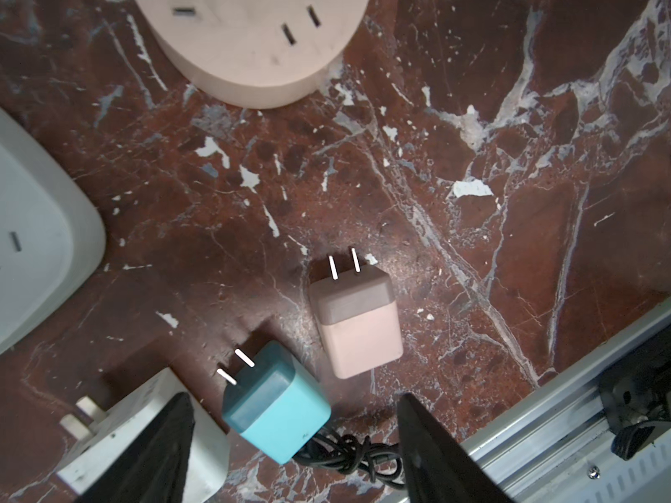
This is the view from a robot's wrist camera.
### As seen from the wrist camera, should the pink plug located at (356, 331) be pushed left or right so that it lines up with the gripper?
left

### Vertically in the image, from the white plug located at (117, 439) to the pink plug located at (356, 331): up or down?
up

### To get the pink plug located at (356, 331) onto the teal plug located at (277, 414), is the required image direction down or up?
down

